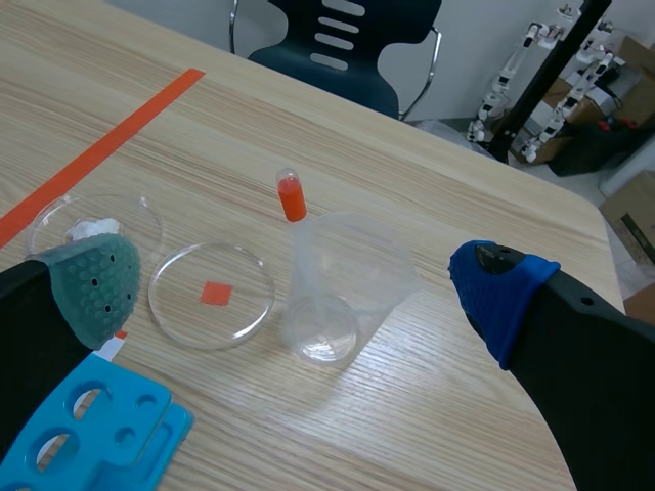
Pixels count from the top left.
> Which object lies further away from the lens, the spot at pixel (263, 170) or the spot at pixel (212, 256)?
the spot at pixel (263, 170)
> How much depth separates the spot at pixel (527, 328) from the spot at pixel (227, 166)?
approx. 0.309 m
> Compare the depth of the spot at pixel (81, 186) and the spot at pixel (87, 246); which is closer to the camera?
the spot at pixel (87, 246)
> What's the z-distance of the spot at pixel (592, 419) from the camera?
approx. 0.070 m
